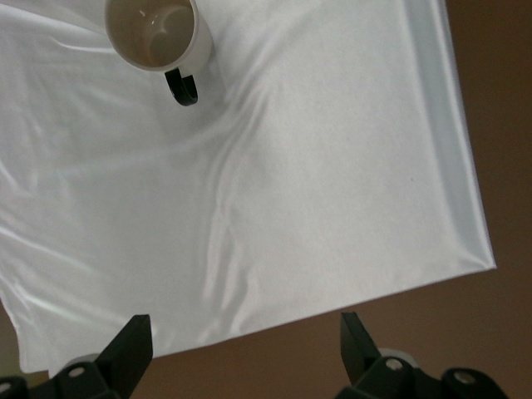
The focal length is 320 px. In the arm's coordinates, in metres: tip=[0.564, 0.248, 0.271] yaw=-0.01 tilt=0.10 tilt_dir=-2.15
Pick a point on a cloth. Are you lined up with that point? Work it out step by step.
Cloth: pixel (291, 167)
Spot straight below the gripper: (269, 204)
Offset right in the picture: about 0.030 m
Offset up in the picture: about 0.048 m
Picture right, in the arm's axes = (cos(yaw), sin(yaw)) = (cos(-0.01), sin(-0.01)) = (1.000, -0.010)
Picture up, in the arm's axes = (-sin(yaw), cos(yaw)) = (0.010, 1.000)
Move = offset right * picture right + offset up * picture up = 0.030 * (1.000, -0.010) + 0.048 * (0.010, 1.000) = (0.030, 0.048) m
Target = tip + move = (0.564, 0.248) + (0.030, 0.048) = (0.594, 0.296) m
Distance to move = sqrt(0.030^2 + 0.048^2) = 0.057 m
Lined up (within 0.02 m)? 0.057 >= 0.02, so no
